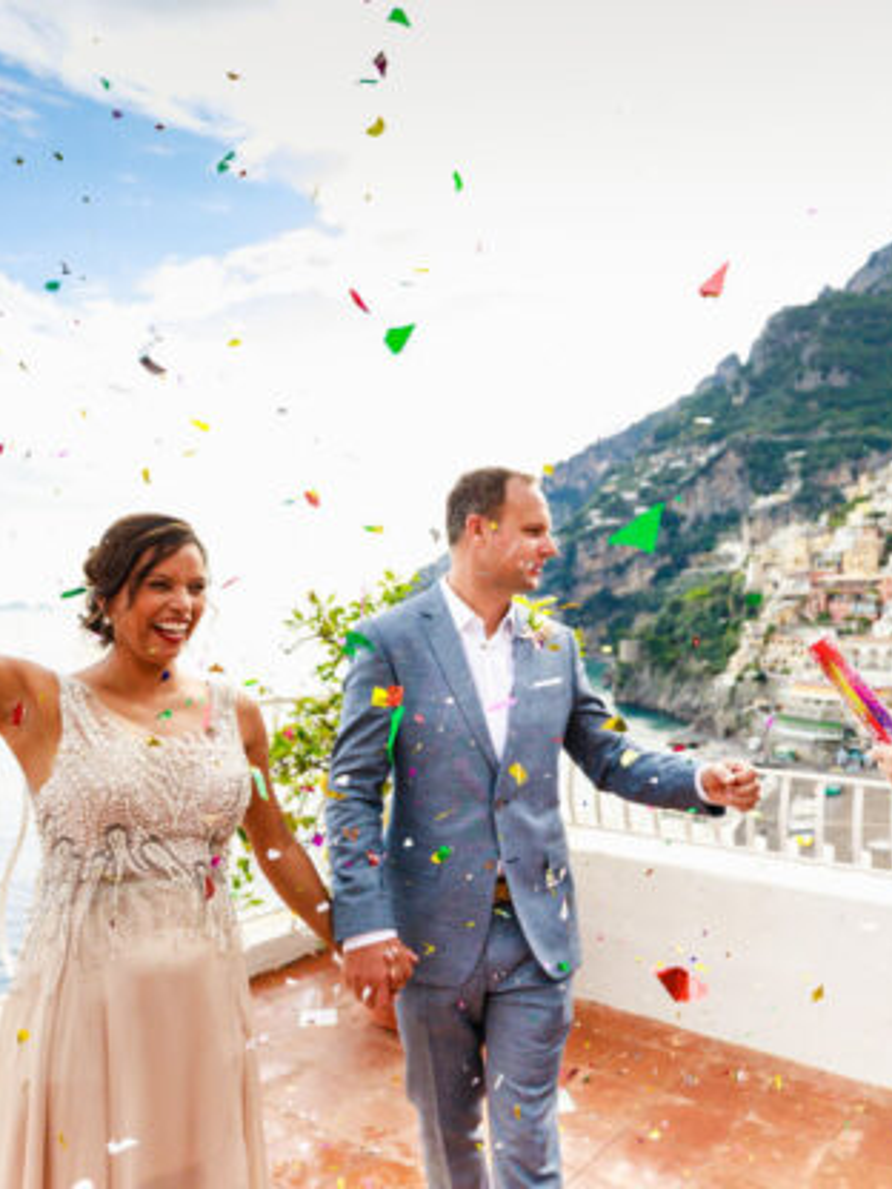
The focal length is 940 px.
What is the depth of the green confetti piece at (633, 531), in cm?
227.1
